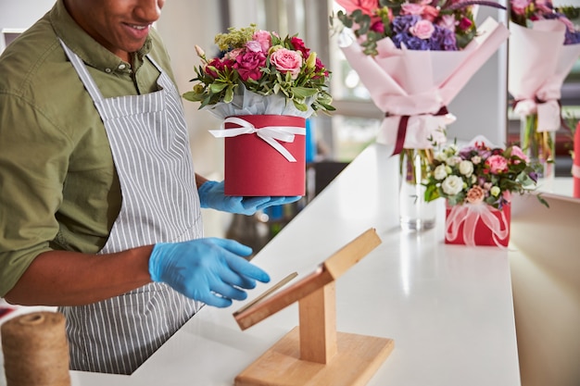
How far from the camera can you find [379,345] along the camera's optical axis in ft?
4.06

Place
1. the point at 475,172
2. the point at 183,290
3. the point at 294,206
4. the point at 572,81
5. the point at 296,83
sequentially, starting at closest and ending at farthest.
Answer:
1. the point at 183,290
2. the point at 296,83
3. the point at 475,172
4. the point at 572,81
5. the point at 294,206

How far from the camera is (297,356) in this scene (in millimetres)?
1209

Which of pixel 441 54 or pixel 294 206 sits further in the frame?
pixel 294 206

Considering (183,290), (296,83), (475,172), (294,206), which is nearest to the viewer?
(183,290)

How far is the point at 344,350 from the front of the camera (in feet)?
4.03

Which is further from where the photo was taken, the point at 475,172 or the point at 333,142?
the point at 333,142

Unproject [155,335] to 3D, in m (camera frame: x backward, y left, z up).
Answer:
(-1.52, 0.30, -0.31)

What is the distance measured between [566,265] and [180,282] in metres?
1.27

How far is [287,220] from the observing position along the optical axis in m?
5.28

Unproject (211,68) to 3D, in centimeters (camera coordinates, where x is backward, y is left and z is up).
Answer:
(-147, 17, 26)

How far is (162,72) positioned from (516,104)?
1534 millimetres

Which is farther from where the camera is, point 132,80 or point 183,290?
point 132,80

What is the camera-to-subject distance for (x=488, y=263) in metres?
1.82

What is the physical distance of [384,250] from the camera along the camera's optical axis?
196cm

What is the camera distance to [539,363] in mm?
1965

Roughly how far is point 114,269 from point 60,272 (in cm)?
10

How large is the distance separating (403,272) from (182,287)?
729mm

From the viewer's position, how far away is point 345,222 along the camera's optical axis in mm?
2291

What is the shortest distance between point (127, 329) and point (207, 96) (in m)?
0.53

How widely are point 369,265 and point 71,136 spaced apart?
0.87 m

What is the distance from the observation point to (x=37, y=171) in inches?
48.2

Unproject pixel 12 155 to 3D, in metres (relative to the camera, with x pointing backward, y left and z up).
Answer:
(-1.21, 0.49, 0.07)
